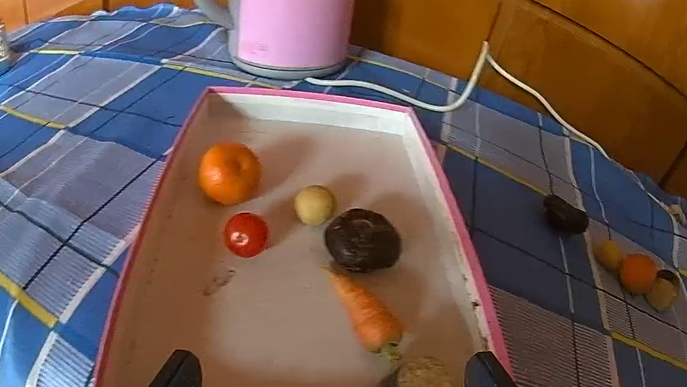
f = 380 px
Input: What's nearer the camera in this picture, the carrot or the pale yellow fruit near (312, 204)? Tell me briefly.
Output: The carrot is closer.
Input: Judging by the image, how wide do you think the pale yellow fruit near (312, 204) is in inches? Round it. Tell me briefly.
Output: My estimate is 1 inch.
